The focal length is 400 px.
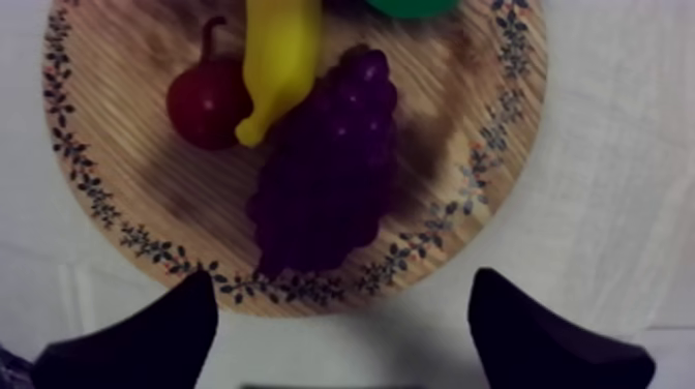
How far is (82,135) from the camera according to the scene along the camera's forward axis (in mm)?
204

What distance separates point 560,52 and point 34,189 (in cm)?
36.3

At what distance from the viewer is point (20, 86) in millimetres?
195

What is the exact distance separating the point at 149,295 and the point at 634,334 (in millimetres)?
403

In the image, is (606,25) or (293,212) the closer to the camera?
(293,212)

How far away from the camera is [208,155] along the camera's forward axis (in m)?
0.217

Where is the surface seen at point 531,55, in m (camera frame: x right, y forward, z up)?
(0.095, 0.198, 0.078)

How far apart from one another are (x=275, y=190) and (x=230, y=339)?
0.142 metres

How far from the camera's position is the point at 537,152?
0.747 ft

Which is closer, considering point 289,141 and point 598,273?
point 289,141

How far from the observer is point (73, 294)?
24.6cm

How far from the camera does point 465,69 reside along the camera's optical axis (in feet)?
0.672

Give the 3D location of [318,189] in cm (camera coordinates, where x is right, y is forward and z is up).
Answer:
(-1.8, 17.6, 0.3)

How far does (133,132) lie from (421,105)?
0.168 meters

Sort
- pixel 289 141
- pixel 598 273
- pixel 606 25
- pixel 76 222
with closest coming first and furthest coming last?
pixel 289 141, pixel 606 25, pixel 76 222, pixel 598 273

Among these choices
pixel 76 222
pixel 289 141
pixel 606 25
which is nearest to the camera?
pixel 289 141

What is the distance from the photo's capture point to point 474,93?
0.683 feet

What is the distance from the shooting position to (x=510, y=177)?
0.219 m

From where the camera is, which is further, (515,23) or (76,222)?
(76,222)

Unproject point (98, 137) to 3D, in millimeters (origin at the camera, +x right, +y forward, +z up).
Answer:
(-158, 206, 36)

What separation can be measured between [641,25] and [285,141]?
0.794 feet

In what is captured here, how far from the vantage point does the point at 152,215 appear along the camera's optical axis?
0.730 feet

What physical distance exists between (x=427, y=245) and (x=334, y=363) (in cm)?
11.4
